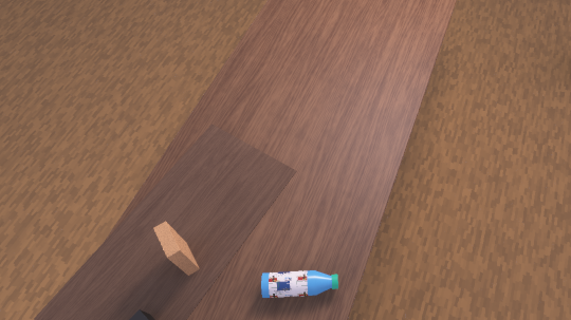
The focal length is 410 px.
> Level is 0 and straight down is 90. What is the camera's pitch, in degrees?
60°.
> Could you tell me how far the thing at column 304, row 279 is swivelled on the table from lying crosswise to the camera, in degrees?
0°.
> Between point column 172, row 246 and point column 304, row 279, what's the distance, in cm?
26.6 cm.
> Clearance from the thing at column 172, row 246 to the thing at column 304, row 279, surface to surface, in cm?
14.5 cm.
